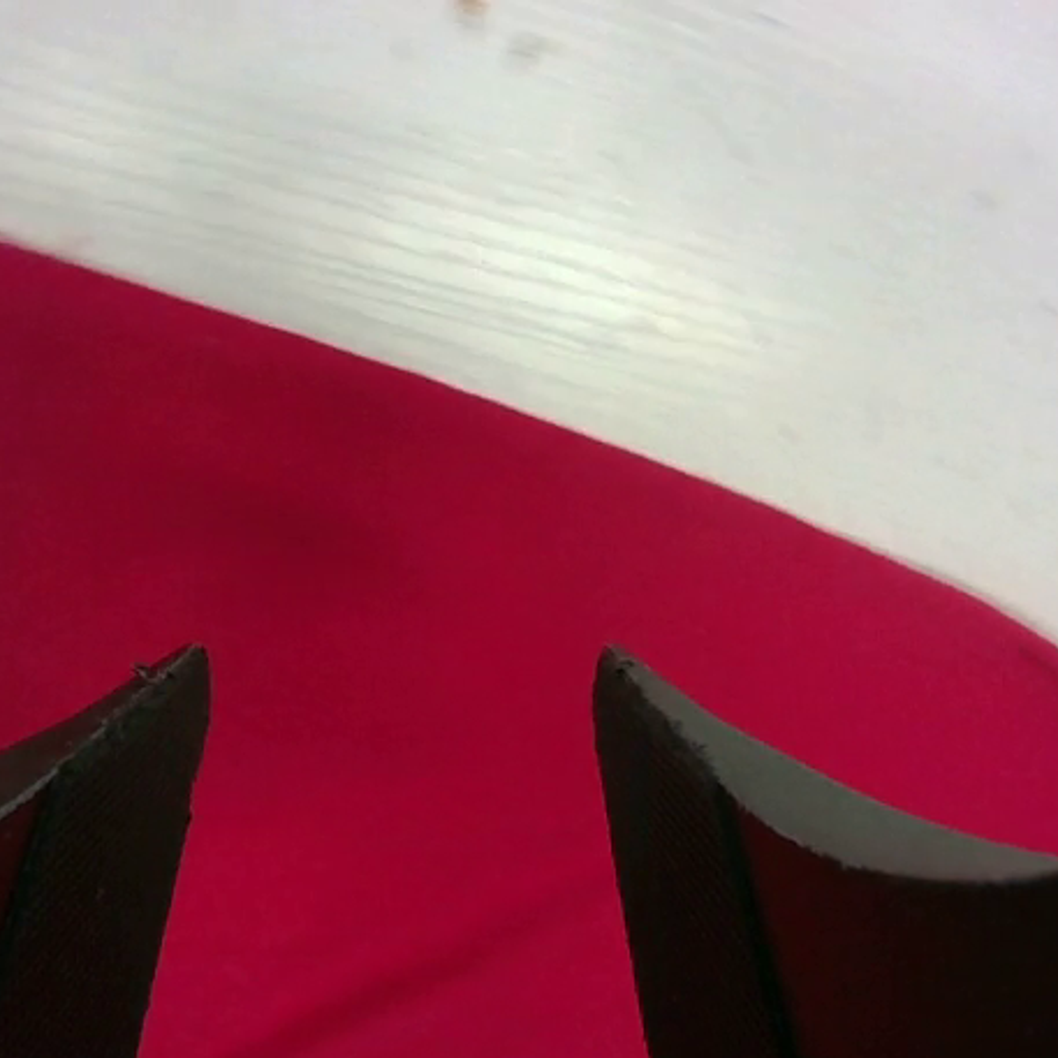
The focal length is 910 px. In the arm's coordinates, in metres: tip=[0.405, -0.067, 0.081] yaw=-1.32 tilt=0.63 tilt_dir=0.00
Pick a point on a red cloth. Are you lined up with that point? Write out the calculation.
Red cloth: at (403, 561)
Going straight down, the gripper lands at: (349, 600)
Gap right in the picture ~ 0.014 m
Gap up in the picture ~ 0.009 m
Picture right, in the arm's axes = (cos(yaw), sin(yaw)) = (cos(-1.32), sin(-1.32)) = (0.248, -0.969)
Picture up, in the arm's axes = (-sin(yaw), cos(yaw)) = (0.969, 0.248)
Move = gap right * picture right + gap up * picture up = 0.014 * (0.248, -0.969) + 0.009 * (0.969, 0.248) = (0.012, -0.011) m
Goal = tip + move = (0.405, -0.067) + (0.012, -0.011) = (0.417, -0.078) m
Distance to move = sqrt(0.012**2 + (-0.011)**2) = 0.016 m
Lined up (within 0.02 m)? 0.016 < 0.02, so yes
